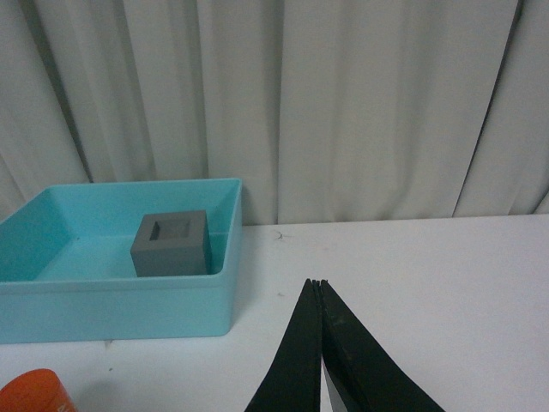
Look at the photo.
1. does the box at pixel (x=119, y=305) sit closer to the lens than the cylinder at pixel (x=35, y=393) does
No
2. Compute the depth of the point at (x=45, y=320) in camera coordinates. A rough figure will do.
38 centimeters
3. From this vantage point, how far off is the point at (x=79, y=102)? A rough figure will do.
50 centimeters
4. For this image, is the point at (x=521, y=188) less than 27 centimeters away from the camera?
No
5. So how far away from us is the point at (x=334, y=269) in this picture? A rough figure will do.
51 centimeters
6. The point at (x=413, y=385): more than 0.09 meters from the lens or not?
No
